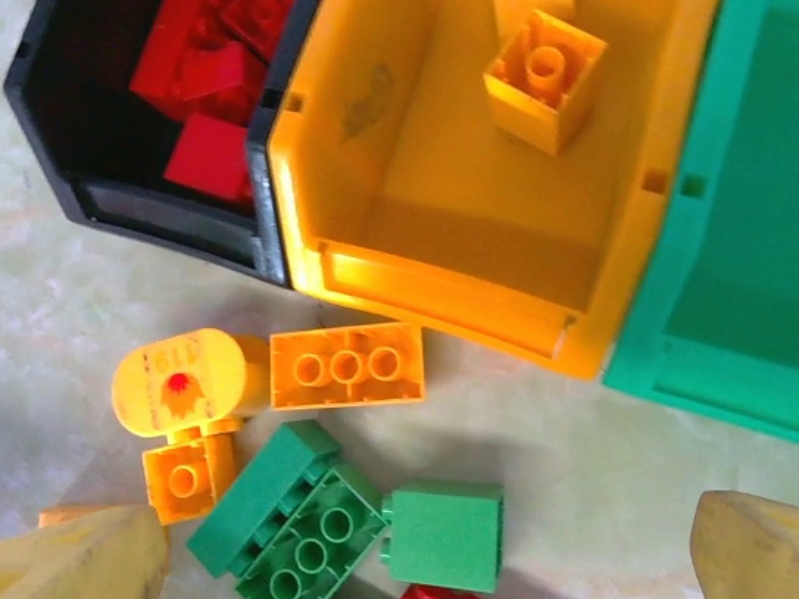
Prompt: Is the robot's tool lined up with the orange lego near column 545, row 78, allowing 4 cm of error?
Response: Nope.

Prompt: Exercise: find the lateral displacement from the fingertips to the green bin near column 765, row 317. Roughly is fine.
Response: Right 13 cm.

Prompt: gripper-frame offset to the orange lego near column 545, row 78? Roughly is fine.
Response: Right 4 cm / up 6 cm / forward 15 cm.

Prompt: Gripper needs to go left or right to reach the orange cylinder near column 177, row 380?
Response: Left.

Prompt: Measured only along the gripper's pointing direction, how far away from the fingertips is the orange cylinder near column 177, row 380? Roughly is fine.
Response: Approx. 13 cm.

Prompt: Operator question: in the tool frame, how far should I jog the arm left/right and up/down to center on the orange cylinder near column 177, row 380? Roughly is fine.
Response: Left 10 cm / down 6 cm.

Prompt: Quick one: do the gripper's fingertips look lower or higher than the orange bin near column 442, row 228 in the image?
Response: Lower.

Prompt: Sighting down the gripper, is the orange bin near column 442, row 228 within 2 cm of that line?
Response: Yep.

